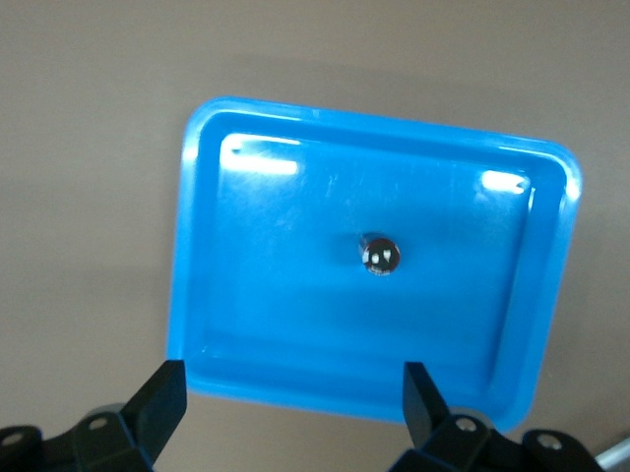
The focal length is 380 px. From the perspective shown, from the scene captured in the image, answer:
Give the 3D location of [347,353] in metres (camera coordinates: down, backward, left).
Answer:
(0.110, -0.371, -0.029)

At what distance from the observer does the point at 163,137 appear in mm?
346

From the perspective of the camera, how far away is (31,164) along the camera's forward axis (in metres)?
0.351

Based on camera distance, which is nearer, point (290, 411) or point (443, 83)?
point (443, 83)

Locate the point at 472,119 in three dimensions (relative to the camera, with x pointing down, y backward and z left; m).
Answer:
(-0.108, -0.339, -0.137)

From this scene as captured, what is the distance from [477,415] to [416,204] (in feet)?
0.666

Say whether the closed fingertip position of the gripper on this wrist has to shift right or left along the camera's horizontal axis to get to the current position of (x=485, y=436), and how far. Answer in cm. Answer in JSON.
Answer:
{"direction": "right", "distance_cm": 5.5}

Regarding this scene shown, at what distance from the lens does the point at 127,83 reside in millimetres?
340

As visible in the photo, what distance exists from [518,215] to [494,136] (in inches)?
3.29

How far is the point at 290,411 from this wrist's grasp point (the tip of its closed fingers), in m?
0.244

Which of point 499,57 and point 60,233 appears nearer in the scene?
point 499,57

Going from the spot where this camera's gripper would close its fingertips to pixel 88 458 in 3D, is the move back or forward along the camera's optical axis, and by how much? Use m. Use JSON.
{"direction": "back", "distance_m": 0.077}

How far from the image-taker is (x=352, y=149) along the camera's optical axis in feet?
1.126

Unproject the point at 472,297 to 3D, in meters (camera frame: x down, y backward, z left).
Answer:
(0.054, -0.360, -0.146)

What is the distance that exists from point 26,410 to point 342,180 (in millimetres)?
394

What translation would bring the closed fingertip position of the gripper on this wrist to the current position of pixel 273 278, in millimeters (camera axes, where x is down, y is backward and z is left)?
(-26, -197, 32)

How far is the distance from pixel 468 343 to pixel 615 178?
0.202 meters

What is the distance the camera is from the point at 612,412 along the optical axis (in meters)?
0.374

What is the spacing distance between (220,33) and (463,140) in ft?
0.750

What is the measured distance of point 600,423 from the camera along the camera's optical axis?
376mm

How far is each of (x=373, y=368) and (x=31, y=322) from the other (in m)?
0.340

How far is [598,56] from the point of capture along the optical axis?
330mm

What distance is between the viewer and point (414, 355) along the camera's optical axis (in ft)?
1.211

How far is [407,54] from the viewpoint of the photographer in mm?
332
